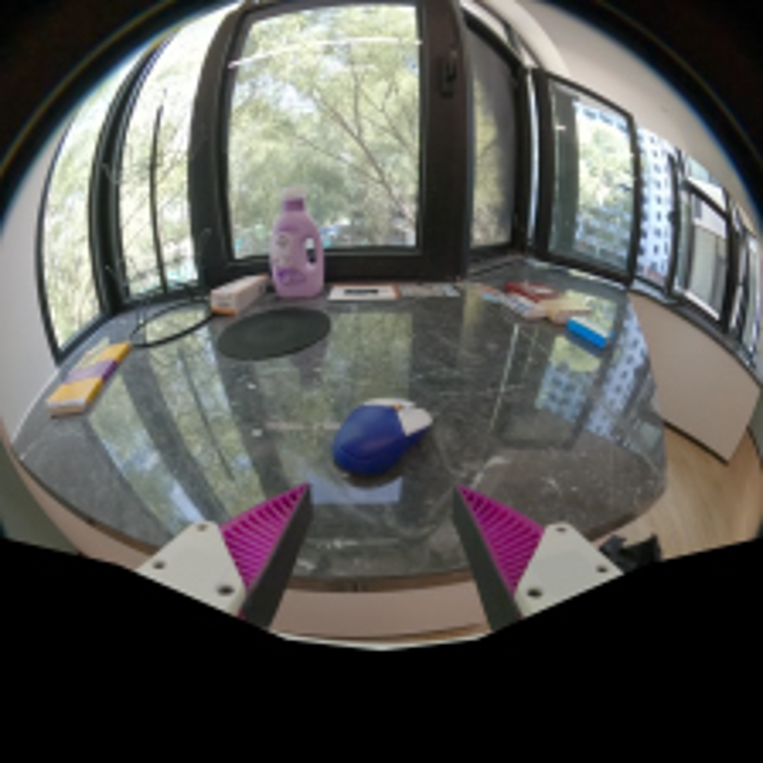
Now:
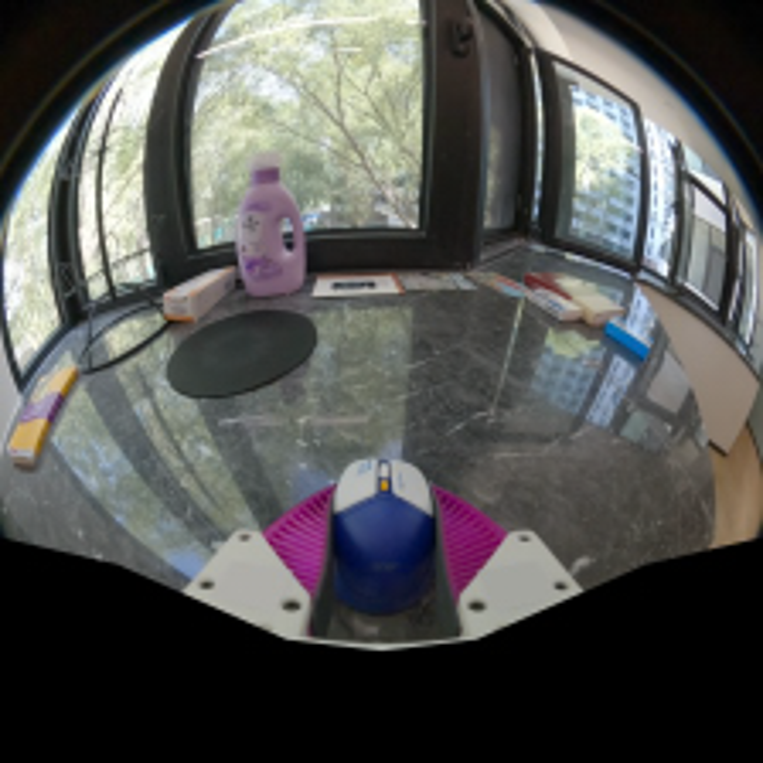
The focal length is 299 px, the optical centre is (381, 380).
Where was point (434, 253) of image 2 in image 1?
[428, 267]
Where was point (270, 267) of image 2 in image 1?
[297, 276]
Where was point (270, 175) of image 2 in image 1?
[298, 204]
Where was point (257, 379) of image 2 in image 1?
[287, 349]
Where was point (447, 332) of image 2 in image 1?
[426, 324]
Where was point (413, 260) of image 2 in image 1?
[411, 273]
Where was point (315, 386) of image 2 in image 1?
[326, 353]
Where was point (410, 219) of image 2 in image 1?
[409, 239]
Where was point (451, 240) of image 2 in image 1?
[442, 256]
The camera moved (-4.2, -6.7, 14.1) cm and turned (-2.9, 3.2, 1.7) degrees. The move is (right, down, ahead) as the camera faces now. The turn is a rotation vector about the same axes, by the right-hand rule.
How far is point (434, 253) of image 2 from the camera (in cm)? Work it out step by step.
Match in image 1: (428, 267)
Lens distortion: too large to triangulate
Depth ≈ 61.0 cm
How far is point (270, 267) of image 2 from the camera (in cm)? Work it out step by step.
Match in image 1: (297, 276)
Lens distortion: too large to triangulate
Depth ≈ 47.4 cm
